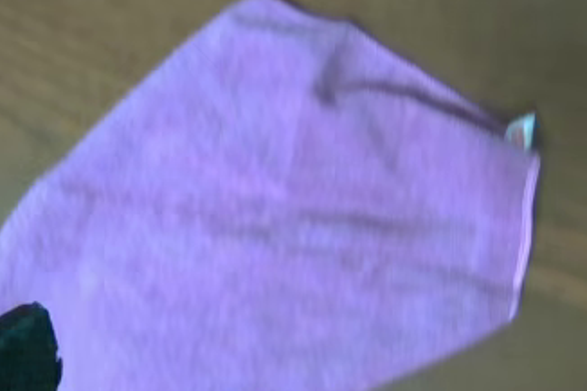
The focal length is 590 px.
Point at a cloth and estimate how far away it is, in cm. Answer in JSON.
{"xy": [265, 245], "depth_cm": 33.2}
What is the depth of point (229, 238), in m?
0.334
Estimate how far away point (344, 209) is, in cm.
33.4
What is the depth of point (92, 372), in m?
0.324
